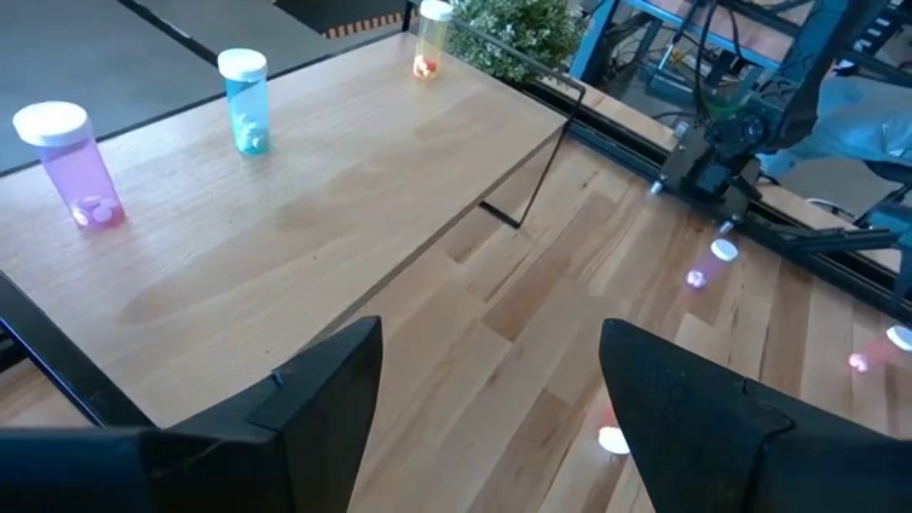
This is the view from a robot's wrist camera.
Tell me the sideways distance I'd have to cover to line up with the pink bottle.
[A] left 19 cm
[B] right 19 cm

A

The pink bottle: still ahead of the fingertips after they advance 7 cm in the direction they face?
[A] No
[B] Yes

B

